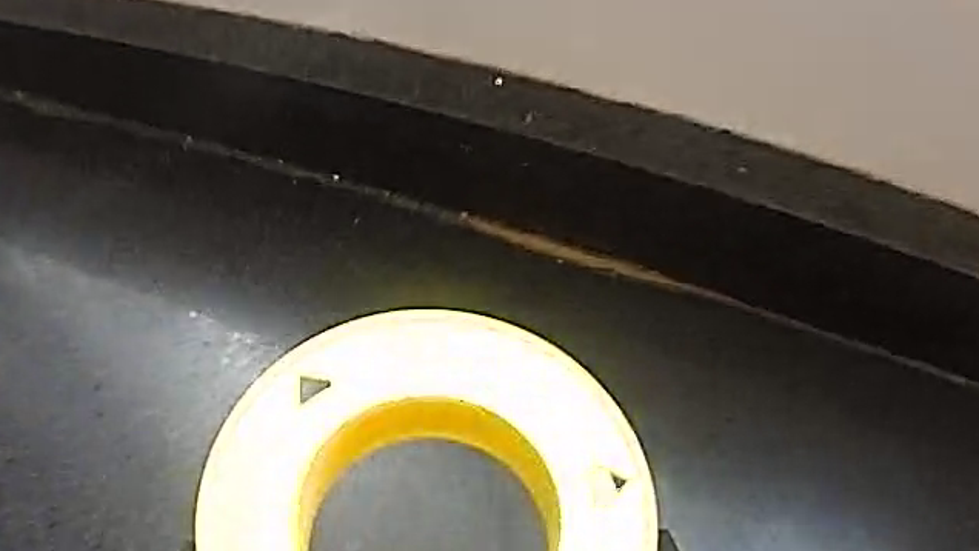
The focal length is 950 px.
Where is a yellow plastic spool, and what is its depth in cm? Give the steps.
Pixel: (410, 374)
Edges: (196, 532), (656, 532)
Size in pixels = 656 − 196 = 460 px
Actual size ≈ 5.6 cm
Depth = focal length × actual size / size in pixels = 950 × 5.6 / 460 = 11.6 cm
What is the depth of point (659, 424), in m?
0.219
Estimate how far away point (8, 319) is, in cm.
25.4
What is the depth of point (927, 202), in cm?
19.6
